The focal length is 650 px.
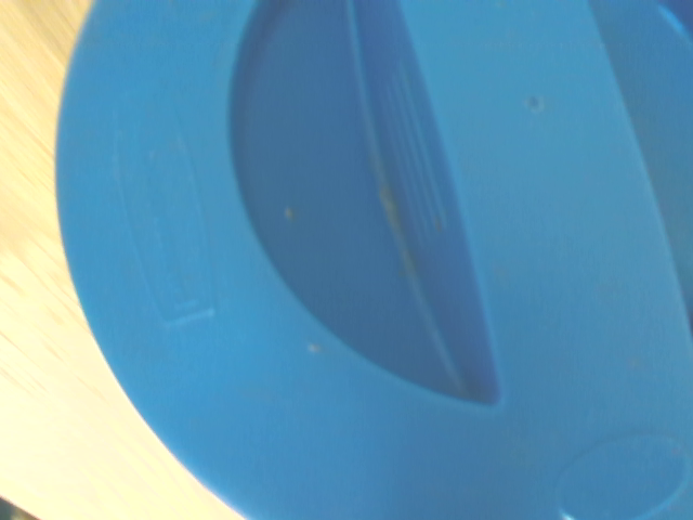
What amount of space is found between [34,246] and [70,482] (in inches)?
7.49

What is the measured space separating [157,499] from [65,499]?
63 mm

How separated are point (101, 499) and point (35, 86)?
29.9cm

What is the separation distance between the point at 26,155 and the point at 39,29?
2.45 inches

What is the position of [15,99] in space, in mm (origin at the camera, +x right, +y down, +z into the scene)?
(-153, -71, 305)

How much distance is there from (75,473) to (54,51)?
285 millimetres

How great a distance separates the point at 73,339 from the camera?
0.386 m

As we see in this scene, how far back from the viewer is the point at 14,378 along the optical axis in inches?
15.36

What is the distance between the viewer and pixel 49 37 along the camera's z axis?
29.4cm

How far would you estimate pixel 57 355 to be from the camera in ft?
1.278

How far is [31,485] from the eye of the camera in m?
0.441

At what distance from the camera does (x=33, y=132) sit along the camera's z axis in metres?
0.316

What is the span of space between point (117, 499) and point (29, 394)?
0.388 feet

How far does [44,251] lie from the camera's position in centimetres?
35.1

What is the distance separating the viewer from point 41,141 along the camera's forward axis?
0.319m

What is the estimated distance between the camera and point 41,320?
373 millimetres

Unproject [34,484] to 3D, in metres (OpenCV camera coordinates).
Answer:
(-0.209, 0.154, 0.441)

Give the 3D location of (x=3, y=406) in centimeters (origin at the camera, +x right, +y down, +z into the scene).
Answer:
(-20.8, 9.2, 40.0)
